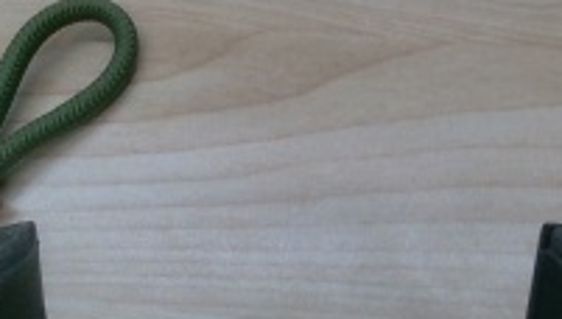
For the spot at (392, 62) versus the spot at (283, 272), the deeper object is the spot at (392, 62).
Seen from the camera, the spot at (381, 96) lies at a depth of 17.7 centimetres.
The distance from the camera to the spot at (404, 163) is 16.8 centimetres.
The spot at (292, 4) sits 19.0 centimetres from the camera.
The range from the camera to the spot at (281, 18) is 18.9 centimetres.
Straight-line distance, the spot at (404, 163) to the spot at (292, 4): 6.1 centimetres.
